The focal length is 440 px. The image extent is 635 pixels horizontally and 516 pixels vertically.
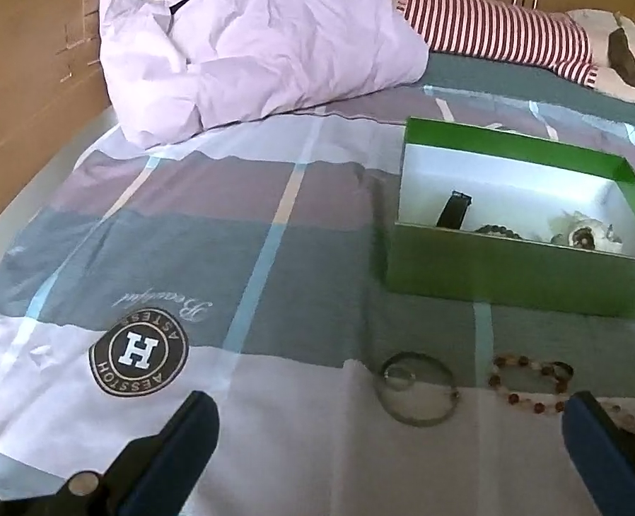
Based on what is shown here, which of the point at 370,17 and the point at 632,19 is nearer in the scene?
the point at 370,17

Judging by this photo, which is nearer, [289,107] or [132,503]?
[132,503]

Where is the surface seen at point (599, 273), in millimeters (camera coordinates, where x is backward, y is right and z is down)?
(-299, 226, 11)

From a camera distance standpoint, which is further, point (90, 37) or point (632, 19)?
point (632, 19)

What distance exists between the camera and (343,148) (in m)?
0.545

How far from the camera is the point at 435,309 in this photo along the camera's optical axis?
1.127 ft

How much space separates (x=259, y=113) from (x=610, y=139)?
595 millimetres

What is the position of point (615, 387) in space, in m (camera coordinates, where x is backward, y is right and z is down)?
(-0.274, 0.232, 0.103)

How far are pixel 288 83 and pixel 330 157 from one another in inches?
5.99

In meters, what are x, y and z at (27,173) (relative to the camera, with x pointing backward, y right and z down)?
(-0.455, -0.373, -0.107)

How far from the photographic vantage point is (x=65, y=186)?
48.6cm

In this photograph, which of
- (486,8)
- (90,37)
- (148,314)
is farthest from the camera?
(486,8)

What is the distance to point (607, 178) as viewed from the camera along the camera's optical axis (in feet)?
1.435

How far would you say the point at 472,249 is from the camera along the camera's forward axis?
1.025ft

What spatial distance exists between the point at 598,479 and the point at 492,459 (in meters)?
0.195

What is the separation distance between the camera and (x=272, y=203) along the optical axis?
1.498 ft

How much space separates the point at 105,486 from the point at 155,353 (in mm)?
257

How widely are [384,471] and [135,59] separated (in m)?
0.578

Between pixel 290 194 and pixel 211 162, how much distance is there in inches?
5.00

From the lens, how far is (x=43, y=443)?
24.9 cm

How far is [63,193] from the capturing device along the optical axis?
0.476 metres

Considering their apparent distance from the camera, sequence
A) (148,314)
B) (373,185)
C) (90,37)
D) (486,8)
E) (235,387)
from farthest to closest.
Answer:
(486,8) → (90,37) → (373,185) → (148,314) → (235,387)

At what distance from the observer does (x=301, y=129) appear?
59.0 cm
